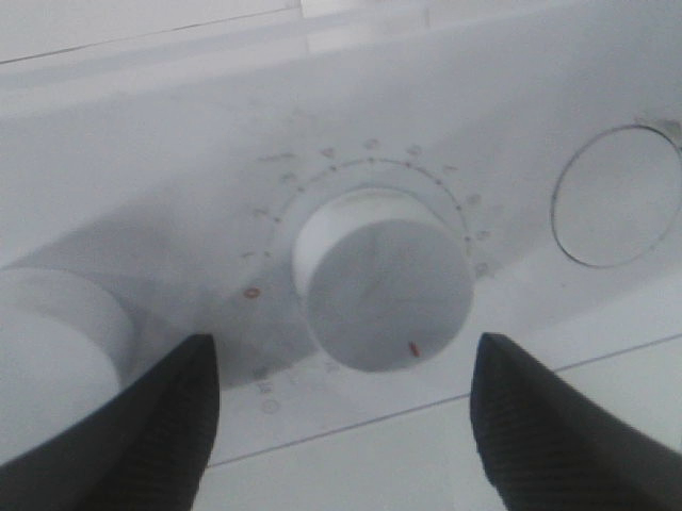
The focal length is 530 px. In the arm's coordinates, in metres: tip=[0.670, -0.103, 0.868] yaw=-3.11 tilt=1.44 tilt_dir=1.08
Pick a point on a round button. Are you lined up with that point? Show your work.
Round button: at (618, 196)
Where the gripper would land if it went straight down: (387, 361)
Error right in the image ≈ -0.024 m (measured in the arm's xy plane; from this camera angle, the point appears right of the landing spot)
Error up in the image ≈ 0.000 m
Image right, in the arm's axes = (cos(yaw), sin(yaw)) = (cos(-3.11), sin(-3.11)) = (-1.000, -0.032)
Image up, in the arm's axes = (-sin(yaw), cos(yaw)) = (0.032, -1.000)
Move = error right × image right + error up × image up = -0.024 × (-1.000, -0.032) + 0.000 × (0.032, -1.000) = (0.024, 0.001) m
New position = tip + move = (0.670, -0.103) + (0.024, 0.001) = (0.694, -0.102) m
Length of the move = √(0.024² + 0.001²) = 0.024 m
Lined up (within 0.02 m)? 0.024 ≥ 0.02, so no
